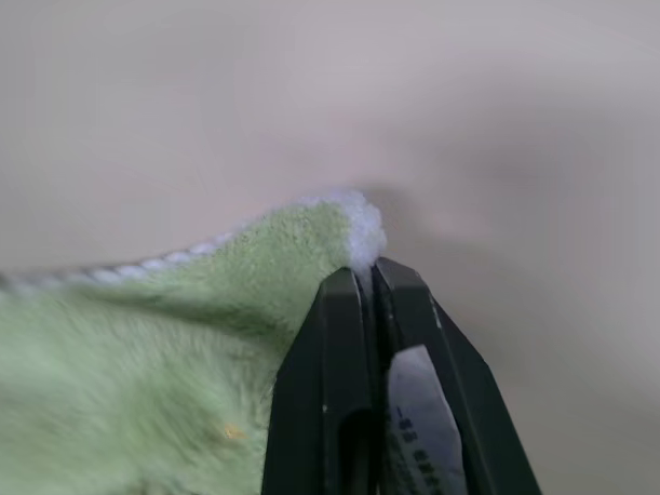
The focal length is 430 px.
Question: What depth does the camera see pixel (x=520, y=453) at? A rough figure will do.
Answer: 2 inches

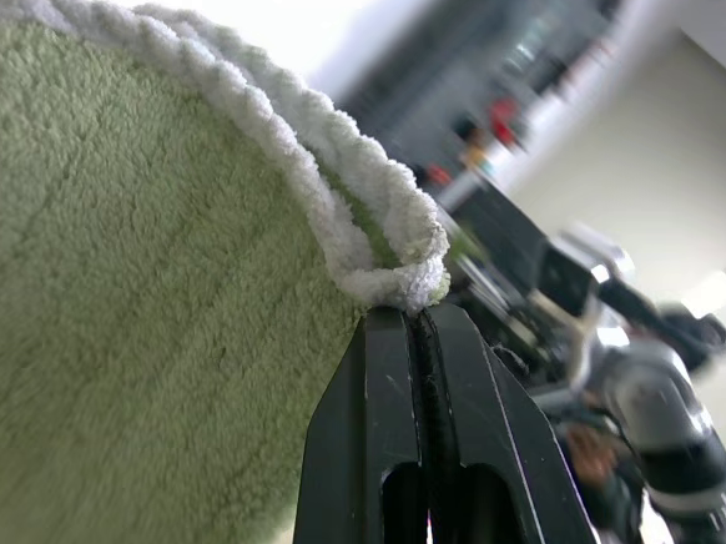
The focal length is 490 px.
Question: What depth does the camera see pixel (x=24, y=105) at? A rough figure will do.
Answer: 4 inches

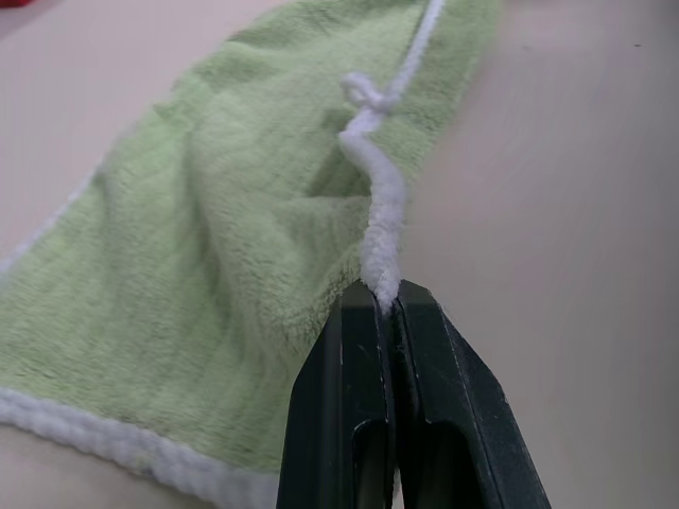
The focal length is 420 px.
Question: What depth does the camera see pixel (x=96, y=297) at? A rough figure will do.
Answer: 6 inches

